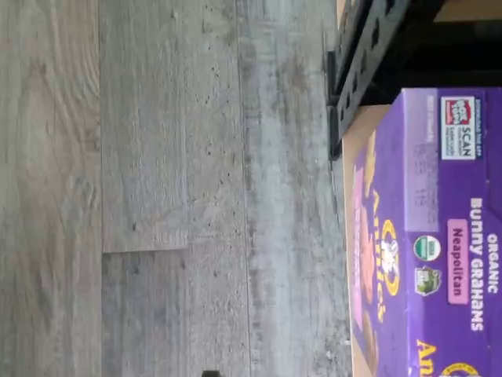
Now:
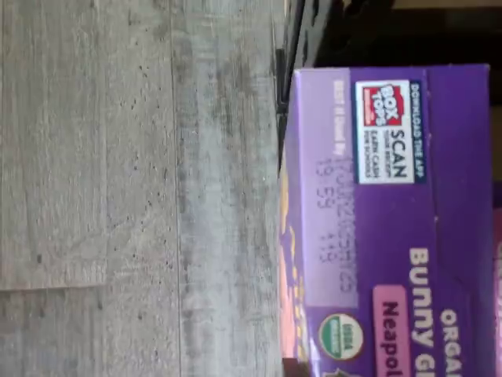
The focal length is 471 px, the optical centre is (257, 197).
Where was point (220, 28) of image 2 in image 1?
[278, 34]
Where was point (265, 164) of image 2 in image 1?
[317, 149]
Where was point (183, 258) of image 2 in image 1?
[249, 227]
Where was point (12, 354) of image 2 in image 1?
[113, 303]
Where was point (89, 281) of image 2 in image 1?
[173, 245]
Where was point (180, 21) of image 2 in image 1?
[245, 28]
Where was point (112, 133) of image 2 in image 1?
[190, 124]
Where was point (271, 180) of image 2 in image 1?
[321, 162]
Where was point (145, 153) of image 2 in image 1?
[217, 140]
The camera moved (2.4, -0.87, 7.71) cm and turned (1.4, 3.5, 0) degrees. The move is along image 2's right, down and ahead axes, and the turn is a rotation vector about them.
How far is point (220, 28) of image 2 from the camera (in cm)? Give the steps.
Same point in image 1: (278, 34)
Lens distortion: small
Corrected for the turn = (278, 34) rotated by (-1.4, -3.5, 0) degrees = (249, 47)
Parallax in x = 249 − 220 = 29 px
Pixels from centre = 249 − 257 = -8 px
Depth = (focal length × move right − pixels from centre × move ahead) ÷ parallax = (471 × 2.4 − (-8) × 7.71) ÷ 29 = (1130.4 − (-61.68)) ÷ 29 = 1192.08 ÷ 29 = 41.1 cm
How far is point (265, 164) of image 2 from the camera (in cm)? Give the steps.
Same point in image 1: (317, 149)
Lens distortion: small
Corrected for the turn = (317, 149) rotated by (-1.4, -3.5, 0) degrees = (288, 161)
Parallax in x = 288 − 265 = 23 px
Pixels from centre = 288 − 257 = 31 px
Depth = (focal length × move right − pixels from centre × move ahead) ÷ parallax = (471 × 2.4 − 31 × 7.71) ÷ 23 = (1130.4 − 239.01) ÷ 23 = 891.39 ÷ 23 = 38.8 cm
